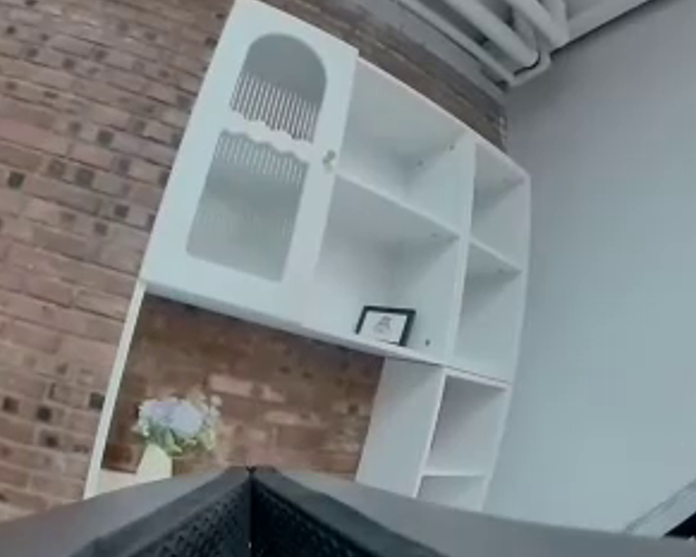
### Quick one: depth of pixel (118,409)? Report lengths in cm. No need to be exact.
It's about 69 centimetres away.

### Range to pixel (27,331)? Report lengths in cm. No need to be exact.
Around 59 centimetres.

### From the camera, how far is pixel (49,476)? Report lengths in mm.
Around 579 millimetres.

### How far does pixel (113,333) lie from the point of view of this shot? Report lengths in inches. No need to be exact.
Estimated at 28 inches.

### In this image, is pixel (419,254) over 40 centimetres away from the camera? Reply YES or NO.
YES

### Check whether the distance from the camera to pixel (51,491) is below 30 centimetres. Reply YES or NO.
NO

